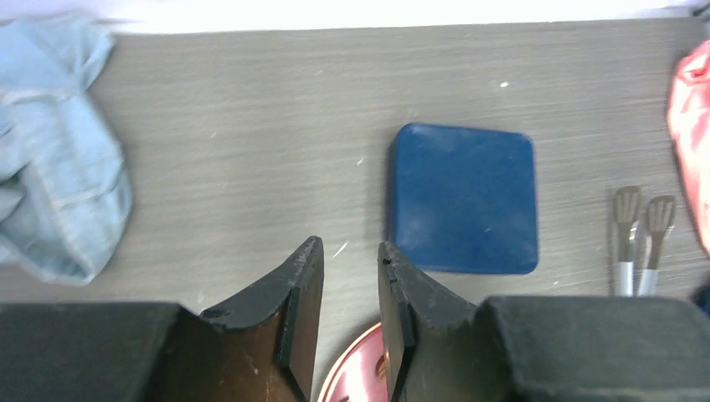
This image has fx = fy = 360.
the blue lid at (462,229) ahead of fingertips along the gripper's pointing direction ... 18 centimeters
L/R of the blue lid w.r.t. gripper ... right
